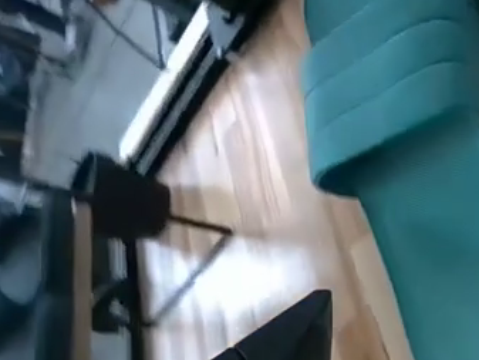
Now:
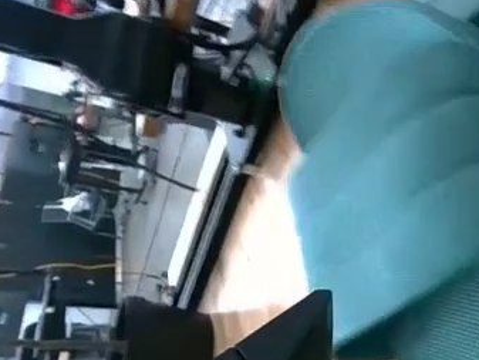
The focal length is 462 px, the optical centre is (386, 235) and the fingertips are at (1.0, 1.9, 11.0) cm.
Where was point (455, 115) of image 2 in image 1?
[433, 31]
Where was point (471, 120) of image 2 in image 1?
[442, 36]
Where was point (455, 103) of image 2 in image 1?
[434, 23]
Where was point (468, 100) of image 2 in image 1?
[443, 22]
